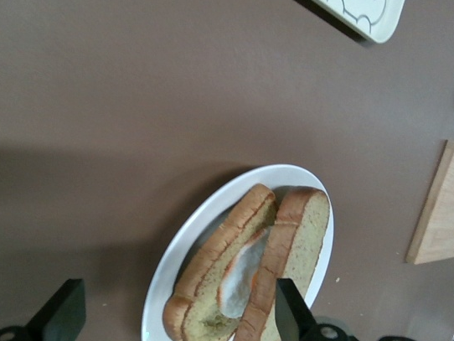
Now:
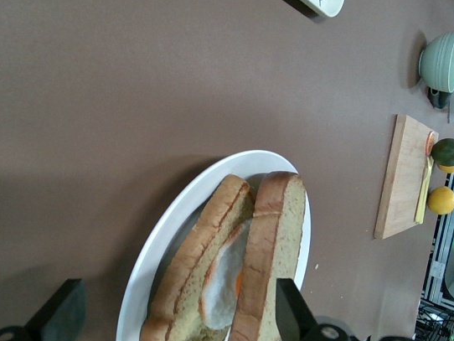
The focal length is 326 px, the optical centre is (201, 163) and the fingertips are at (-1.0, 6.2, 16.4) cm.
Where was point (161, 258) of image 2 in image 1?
[190, 247]
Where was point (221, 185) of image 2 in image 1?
[250, 192]
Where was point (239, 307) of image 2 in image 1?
[251, 301]
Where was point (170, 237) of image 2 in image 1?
[200, 230]
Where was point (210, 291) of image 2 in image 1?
[228, 283]
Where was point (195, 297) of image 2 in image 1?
[214, 286]
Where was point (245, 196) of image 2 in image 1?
[269, 204]
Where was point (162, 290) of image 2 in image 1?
[186, 275]
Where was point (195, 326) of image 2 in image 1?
[211, 311]
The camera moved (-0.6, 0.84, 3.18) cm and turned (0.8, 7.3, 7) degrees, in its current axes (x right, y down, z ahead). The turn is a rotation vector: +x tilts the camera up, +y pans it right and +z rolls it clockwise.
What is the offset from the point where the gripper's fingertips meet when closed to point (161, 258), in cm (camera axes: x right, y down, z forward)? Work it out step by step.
In image 1: (190, 247)
Lens distortion: small
With the camera's turn undone = (190, 247) rotated by (-0.8, -7.3, -7) degrees = (159, 256)
Disparity in x = 159 - 161 = -2 px, too small to triangulate
Estimated depth ≈ 20.7 cm
Right of the camera = (x - centre x) · depth / focal length = (161 - 201) · 20.7 / 326 = -2.5 cm
Down from the camera = (y - centre y) · depth / focal length = (258 - 163) · 20.7 / 326 = 6.0 cm
From the fingertips = (right, down, depth) - fingertips = (-2.5, 6.0, 20.7) - (-1.0, 6.2, 16.4) = (-1.5, -0.2, 4.3) cm
Would the fingertips close on that exact spot? no
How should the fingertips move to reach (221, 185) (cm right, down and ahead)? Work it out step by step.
In image 1: (250, 192)
Lens distortion: small
With the camera's turn undone = (250, 192) rotated by (-0.8, -7.3, -7) degrees = (212, 193)
Disparity in x = 212 - 221 = -9 px, too small to triangulate
Estimated depth ≈ 23.0 cm
Right of the camera = (x - centre x) · depth / focal length = (221 - 201) · 23.0 / 326 = 1.4 cm
Down from the camera = (y - centre y) · depth / focal length = (185 - 163) · 23.0 / 326 = 1.6 cm
From the fingertips = (right, down, depth) - fingertips = (1.4, 1.6, 23.0) - (-1.0, 6.2, 16.4) = (2.4, -4.6, 6.6) cm
Would the fingertips close on that exact spot? no
